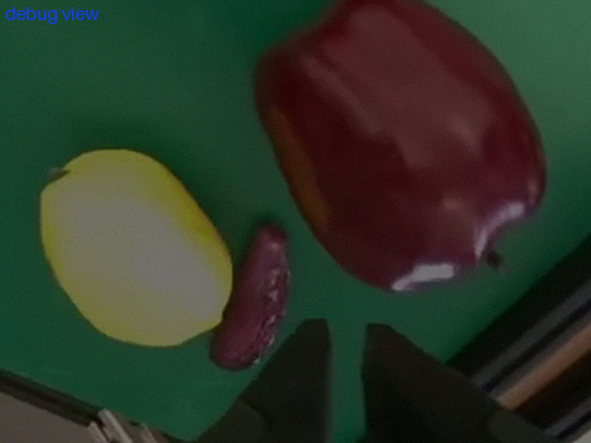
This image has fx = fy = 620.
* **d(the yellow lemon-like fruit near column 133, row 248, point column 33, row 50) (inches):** 2.7
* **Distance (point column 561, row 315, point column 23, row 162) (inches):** 8.1
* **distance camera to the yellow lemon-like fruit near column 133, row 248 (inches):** 7.1
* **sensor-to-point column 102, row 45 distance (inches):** 7.5
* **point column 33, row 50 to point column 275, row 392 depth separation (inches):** 4.5
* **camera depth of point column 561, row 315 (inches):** 9.5
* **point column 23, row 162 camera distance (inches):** 8.2
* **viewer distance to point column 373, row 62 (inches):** 5.9
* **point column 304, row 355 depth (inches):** 3.5
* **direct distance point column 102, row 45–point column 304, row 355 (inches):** 5.5
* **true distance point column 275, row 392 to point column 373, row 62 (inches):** 3.8
